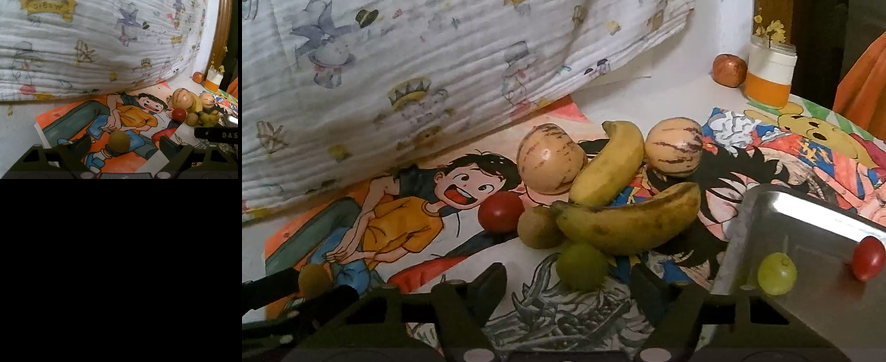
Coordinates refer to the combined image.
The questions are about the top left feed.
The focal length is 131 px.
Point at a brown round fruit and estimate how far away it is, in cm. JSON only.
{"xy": [119, 142], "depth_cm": 14.9}
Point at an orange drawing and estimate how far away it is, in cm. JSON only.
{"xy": [75, 122], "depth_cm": 17.9}
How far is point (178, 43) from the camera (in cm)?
30.9
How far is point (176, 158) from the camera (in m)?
0.074
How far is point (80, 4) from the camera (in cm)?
11.4
